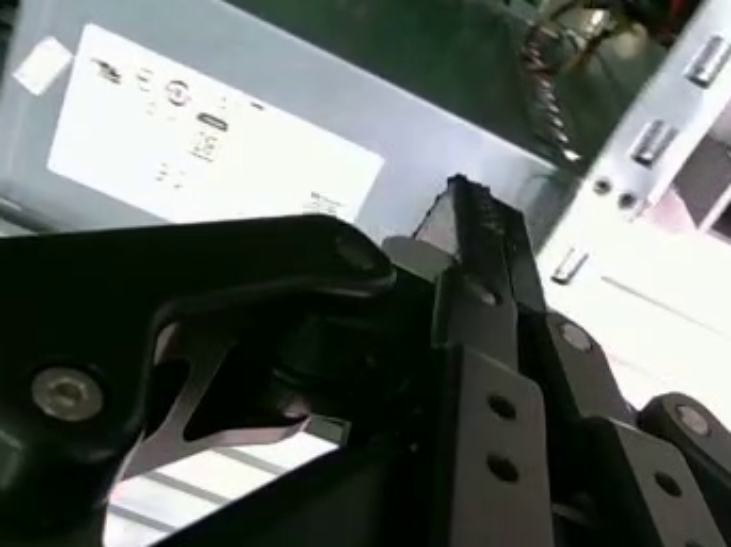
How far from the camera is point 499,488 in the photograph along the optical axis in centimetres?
8.2

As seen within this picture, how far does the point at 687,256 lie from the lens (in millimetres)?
396

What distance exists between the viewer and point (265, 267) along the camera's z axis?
0.106 meters

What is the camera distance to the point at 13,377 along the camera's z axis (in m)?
0.076

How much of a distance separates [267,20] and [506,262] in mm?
97

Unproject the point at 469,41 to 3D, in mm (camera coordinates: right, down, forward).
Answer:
(34, -76, 276)

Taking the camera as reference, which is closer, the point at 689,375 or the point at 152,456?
the point at 152,456

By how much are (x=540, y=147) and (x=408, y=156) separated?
35 millimetres

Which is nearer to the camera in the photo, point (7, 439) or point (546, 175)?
point (7, 439)

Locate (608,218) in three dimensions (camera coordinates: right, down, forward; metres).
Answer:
(0.060, -0.014, 0.205)

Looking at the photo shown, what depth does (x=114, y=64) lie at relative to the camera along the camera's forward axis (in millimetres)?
211

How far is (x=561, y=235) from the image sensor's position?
208mm

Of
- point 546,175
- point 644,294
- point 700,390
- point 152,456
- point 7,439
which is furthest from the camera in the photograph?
point 700,390

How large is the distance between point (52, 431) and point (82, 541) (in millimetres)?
12

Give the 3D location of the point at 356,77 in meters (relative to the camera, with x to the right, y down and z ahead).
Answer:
(-0.002, -0.048, 0.207)

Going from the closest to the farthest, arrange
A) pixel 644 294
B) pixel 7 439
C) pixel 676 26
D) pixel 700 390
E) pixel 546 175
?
pixel 7 439
pixel 676 26
pixel 546 175
pixel 644 294
pixel 700 390

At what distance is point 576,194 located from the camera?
0.204 meters

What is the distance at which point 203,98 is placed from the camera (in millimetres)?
213

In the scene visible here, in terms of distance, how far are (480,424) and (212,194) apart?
0.150 metres

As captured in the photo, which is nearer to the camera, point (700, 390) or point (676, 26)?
point (676, 26)

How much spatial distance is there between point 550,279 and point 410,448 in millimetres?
129

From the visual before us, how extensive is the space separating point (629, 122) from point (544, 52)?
111 mm

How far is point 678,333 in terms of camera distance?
1.378ft
